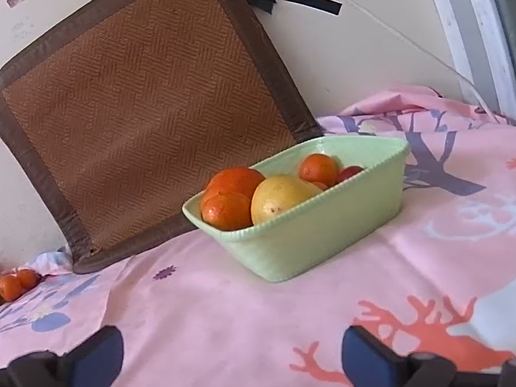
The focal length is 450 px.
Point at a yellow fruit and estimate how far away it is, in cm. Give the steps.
Location: (277, 193)
Opposite edges: (250, 207), (303, 180)
Span in the image = √((303 − 250)² + (207 − 180)²) = 59 px
True span ≈ 4.5 cm
Depth = focal length × true span / span in the image = 450 × 4.5 / 59 = 34.3 cm
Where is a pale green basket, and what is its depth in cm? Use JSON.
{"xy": [281, 247], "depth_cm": 30.8}
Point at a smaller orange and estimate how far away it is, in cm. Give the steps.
Location: (221, 209)
Opposite edges: (201, 211), (250, 211)
Span in the image = 250 − 201 = 49 px
True span ≈ 3.9 cm
Depth = focal length × true span / span in the image = 450 × 3.9 / 49 = 35.8 cm
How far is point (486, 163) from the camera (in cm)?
35.6
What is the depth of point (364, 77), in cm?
59.1
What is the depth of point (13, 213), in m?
0.634
